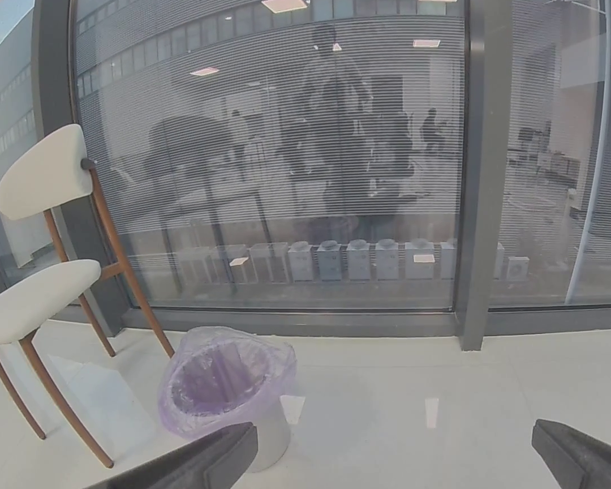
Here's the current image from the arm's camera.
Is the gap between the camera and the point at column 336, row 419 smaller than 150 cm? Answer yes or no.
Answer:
yes
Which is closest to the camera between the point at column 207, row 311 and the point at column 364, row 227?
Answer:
point at column 364, row 227
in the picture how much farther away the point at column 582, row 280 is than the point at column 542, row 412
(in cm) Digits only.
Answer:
23.2
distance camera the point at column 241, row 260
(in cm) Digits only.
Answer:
110.0
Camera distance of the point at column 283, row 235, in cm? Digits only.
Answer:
101.2
